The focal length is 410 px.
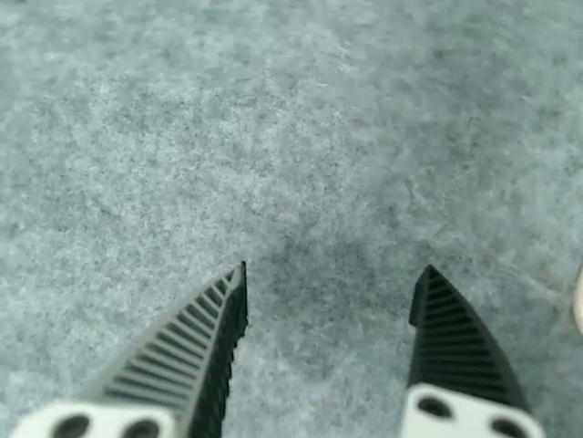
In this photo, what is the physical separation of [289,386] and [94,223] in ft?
0.298

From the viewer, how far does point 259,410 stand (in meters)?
0.147

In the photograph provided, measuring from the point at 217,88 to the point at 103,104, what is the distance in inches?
1.62

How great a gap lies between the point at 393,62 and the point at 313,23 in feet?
0.105

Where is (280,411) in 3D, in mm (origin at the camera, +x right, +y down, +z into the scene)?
(-3, 67, 147)

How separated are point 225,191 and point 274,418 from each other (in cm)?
8.3

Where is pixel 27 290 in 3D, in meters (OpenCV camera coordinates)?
(-0.094, 0.024, 0.148)

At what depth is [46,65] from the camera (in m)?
0.148

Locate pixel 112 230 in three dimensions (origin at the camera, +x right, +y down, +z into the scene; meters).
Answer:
(-0.063, 0.003, 0.148)

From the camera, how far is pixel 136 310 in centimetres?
14.8

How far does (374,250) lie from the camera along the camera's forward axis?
0.481 ft

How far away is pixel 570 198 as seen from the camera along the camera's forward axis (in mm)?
147

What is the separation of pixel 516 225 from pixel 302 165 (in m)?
0.079

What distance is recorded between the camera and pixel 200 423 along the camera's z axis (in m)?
0.080

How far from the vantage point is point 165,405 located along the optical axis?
78 millimetres

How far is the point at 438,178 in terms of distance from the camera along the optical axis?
0.482 ft

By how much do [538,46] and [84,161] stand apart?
0.168 m

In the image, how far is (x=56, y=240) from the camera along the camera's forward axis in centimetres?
14.8
